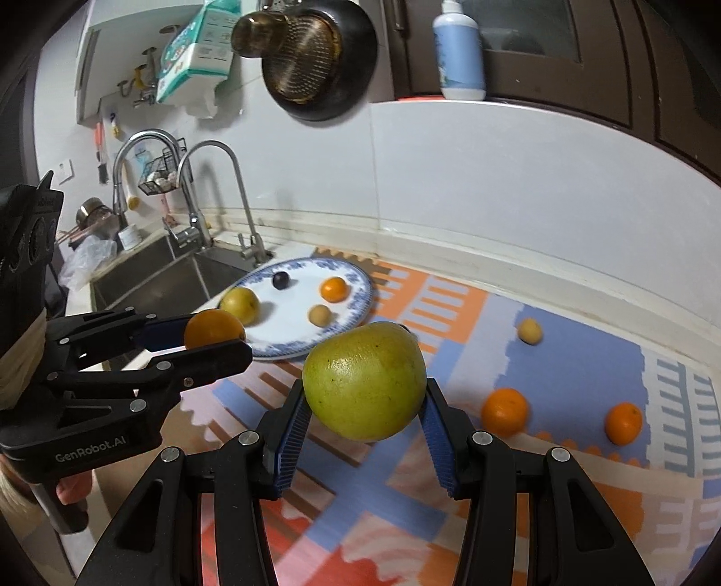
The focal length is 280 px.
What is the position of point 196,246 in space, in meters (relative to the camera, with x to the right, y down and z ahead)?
(-0.459, -0.172, 0.641)

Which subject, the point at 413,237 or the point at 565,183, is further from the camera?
the point at 413,237

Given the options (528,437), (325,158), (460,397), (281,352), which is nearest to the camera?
(528,437)

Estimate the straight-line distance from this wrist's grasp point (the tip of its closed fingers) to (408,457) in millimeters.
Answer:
106

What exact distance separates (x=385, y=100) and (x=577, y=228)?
1.077ft

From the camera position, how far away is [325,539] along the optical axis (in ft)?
0.470

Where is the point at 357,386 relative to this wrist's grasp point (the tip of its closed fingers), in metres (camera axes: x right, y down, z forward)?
(-0.004, -0.011, -0.040)

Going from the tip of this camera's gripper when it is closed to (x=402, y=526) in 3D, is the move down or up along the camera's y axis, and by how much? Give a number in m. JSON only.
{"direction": "down", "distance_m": 0.113}

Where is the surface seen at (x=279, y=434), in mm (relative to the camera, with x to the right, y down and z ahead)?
(-28, 40, 80)

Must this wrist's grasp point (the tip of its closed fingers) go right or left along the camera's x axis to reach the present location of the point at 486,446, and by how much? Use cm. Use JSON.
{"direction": "right", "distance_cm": 3.5}

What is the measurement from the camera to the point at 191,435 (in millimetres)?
213

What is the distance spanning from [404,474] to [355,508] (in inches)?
1.78

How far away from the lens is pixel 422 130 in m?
0.305

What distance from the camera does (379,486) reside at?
176 mm

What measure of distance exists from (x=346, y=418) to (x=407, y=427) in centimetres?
14.3

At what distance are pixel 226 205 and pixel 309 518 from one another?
74.4 centimetres

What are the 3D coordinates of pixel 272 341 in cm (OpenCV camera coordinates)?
(-10.7, 3.6, 30.6)

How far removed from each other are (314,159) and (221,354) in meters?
0.413

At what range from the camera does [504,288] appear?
0.353 meters

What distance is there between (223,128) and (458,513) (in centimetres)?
77.8

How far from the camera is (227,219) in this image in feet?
2.197

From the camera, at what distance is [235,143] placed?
498mm

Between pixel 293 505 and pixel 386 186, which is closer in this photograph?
pixel 293 505

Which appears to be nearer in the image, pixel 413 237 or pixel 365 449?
pixel 365 449

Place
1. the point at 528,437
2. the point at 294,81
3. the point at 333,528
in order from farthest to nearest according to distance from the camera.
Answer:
the point at 294,81 > the point at 528,437 > the point at 333,528

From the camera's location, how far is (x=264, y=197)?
55.2 centimetres

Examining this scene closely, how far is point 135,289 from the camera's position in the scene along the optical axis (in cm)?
52.4
